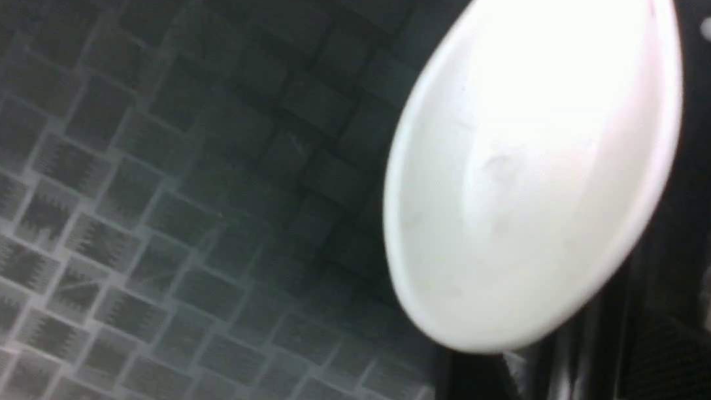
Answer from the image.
**Which object has the greater depth, point (393, 150) or point (302, 384)? Use a full sentence.**
From the camera's viewpoint, the farther of point (393, 150) and point (302, 384) is point (302, 384).

**How far away does point (46, 396) sit from the point where this was shot in centimeters? Use a full sentence.**
The image puts point (46, 396) at a depth of 12 cm.

**Taking depth into account, what's the distance between point (171, 73) and point (31, 314) in centimeters? Use a full sentence.**
The actual distance between point (171, 73) and point (31, 314) is close to 6 cm.

**what is distance of point (31, 314) to the camera
I need it in centimeters. Use a full sentence.**
The distance between the lens and point (31, 314) is 12 cm.

**How far apart are point (302, 384) and point (393, 150) in real space, point to point in centimeters? Use a full sentence.**
Between point (302, 384) and point (393, 150), the distance is 6 cm.

**Quick one: depth of point (276, 394) in centimeters? Use a full sentence.**
Point (276, 394) is at a depth of 13 cm.

**What is the depth value of point (280, 96) in centimeters? Use a full sentence.**
Along the camera's viewing axis, point (280, 96) is 12 cm out.

**Let me check the distance from point (46, 396) to point (276, 394). I need it in centimeters. Use a full sentence.**
distance from point (46, 396) to point (276, 394) is roughly 5 cm

